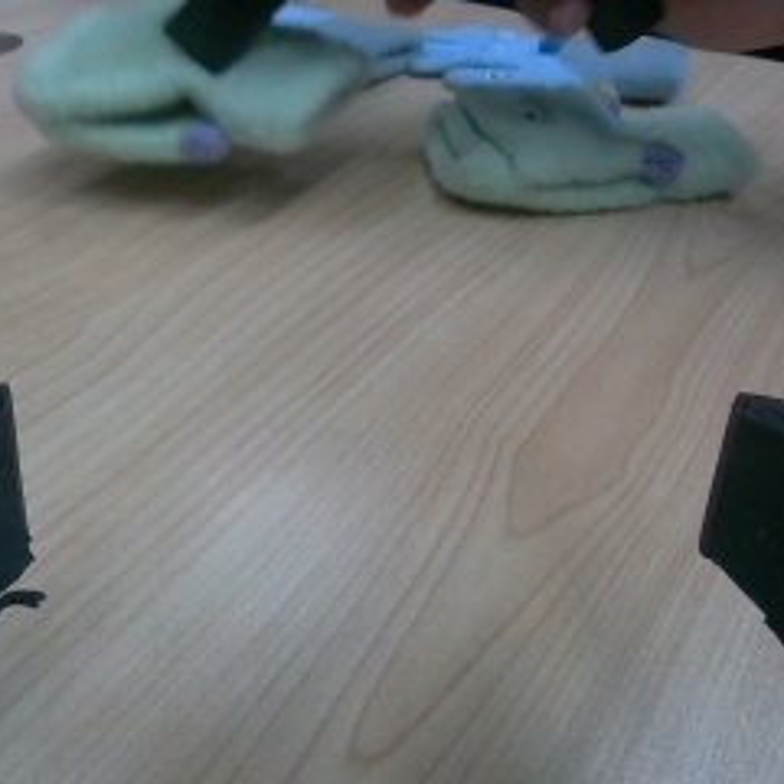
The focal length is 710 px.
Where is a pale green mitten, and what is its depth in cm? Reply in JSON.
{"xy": [534, 148], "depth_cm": 24.3}
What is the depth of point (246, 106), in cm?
23.7
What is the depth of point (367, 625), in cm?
13.6
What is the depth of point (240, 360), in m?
0.194
